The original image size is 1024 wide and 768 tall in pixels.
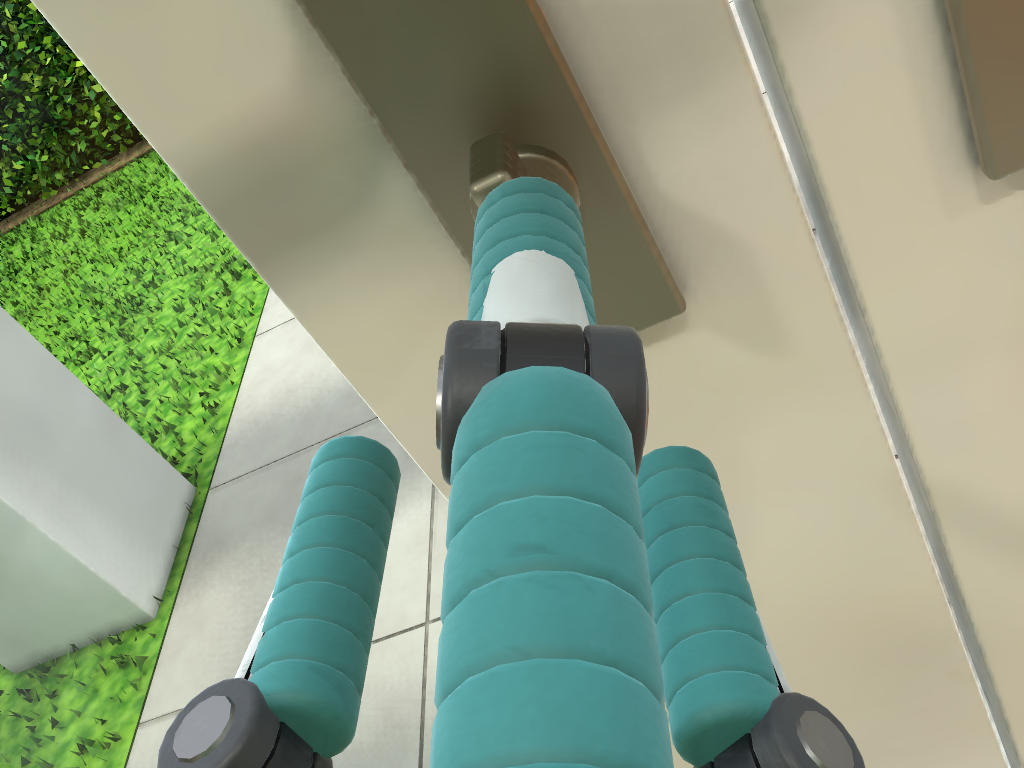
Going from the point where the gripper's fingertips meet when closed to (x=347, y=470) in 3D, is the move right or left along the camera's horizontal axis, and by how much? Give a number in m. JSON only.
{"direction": "left", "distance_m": 0.025}

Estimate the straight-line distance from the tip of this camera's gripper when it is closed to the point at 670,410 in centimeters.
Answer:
11.5

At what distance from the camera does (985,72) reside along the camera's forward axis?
0.586ft

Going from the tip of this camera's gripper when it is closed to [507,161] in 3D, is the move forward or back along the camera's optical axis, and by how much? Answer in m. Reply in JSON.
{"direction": "forward", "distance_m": 0.037}

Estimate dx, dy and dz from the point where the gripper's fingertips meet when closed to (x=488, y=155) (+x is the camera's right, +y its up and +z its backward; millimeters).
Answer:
(-5, 50, -39)

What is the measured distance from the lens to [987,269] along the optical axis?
214 mm

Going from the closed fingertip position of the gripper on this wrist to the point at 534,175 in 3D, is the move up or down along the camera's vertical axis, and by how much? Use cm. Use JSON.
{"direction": "up", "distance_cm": 4.9}

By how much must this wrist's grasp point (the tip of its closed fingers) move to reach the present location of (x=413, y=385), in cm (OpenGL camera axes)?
(-2.5, 0.8, -10.0)

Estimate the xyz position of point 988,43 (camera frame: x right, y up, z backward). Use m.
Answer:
(0.088, 0.063, -0.175)

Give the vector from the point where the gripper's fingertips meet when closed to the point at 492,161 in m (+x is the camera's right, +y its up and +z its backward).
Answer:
(-0.004, 0.048, -0.036)

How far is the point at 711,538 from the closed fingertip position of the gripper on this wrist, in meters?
0.029

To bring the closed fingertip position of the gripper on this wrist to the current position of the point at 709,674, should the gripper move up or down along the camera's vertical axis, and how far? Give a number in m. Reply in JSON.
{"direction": "down", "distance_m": 0.026}

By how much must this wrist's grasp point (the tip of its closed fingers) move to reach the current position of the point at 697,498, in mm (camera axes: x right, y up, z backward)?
(26, -8, -4)

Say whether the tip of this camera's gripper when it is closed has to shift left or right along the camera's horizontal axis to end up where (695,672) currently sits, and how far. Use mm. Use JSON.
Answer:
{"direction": "right", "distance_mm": 21}

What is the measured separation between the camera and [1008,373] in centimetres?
23.4

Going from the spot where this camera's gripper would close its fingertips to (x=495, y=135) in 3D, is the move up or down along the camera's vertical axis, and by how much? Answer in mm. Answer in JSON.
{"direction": "up", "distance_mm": 55}

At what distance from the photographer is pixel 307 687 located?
0.107 meters

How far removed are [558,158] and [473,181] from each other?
0.025m
